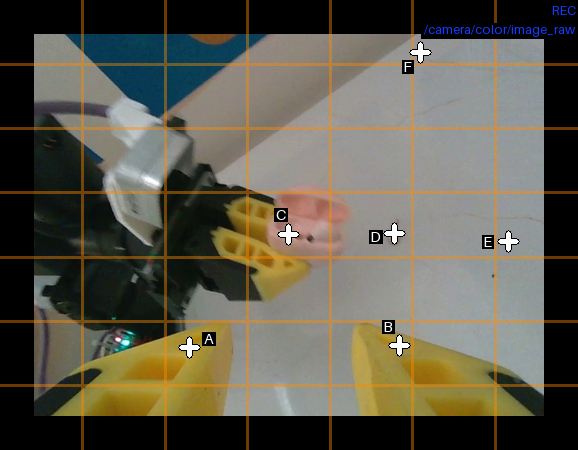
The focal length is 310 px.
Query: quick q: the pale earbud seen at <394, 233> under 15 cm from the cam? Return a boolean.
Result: false
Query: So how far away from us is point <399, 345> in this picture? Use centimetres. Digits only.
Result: 7.5
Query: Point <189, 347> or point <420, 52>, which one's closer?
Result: point <189, 347>
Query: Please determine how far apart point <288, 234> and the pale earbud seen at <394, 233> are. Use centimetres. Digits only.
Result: 19.7
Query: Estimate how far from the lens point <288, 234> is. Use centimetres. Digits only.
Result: 18.6
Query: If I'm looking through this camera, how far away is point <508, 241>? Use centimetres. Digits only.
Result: 29.4
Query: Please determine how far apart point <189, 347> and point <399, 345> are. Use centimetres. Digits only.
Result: 5.0
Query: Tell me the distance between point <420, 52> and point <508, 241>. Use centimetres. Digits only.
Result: 38.5
